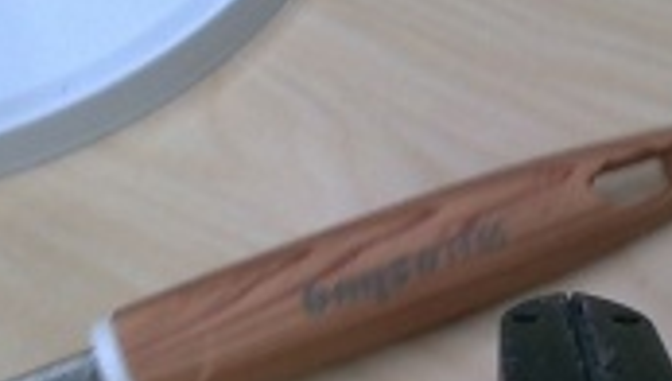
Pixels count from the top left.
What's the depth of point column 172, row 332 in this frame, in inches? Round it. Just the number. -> 6
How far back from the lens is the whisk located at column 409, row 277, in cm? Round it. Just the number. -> 15
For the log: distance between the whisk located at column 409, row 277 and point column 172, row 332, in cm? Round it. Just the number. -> 4
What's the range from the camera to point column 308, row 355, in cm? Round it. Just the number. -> 15
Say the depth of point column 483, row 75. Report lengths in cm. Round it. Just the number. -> 20
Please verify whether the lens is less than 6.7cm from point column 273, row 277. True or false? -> false
